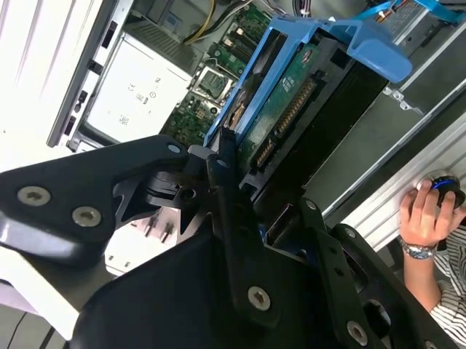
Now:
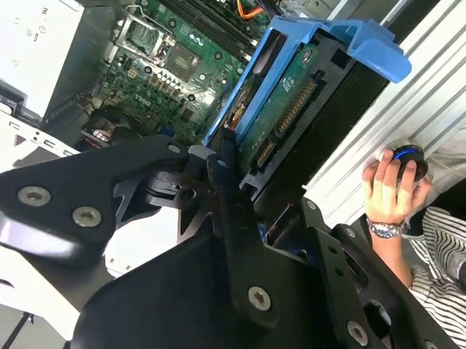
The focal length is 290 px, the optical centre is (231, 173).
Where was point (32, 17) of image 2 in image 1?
[145, 85]
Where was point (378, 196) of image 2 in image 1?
[417, 222]
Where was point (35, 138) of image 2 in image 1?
hidden
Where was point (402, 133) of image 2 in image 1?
[440, 164]
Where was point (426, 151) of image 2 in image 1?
[461, 180]
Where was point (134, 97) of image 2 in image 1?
[198, 134]
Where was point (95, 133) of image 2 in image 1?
hidden
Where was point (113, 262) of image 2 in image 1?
hidden
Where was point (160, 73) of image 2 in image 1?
hidden
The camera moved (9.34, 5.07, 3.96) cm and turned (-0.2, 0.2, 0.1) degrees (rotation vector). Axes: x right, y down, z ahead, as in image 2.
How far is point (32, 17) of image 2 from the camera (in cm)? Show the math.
Match in image 1: (145, 85)
Lens distortion: small
Without the rotation = (145, 85) rotated by (0.2, -0.2, -0.1) degrees = (144, 84)
Parallax in x = 144 - 32 = 112 px
Pixels from centre = 144 - 231 = -87 px
Depth = (focal length * move right - pixels from centre * move ahead) / parallax = (290 * 9.34 - (-87) * 3.96) / 112 = (2708.6 - (-344.52)) / 112 = 3053.12 / 112 = 27.3 cm
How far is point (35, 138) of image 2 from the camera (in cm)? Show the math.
Match in image 1: hidden, so can't triangulate
Depth by eye ~ 31.5 cm
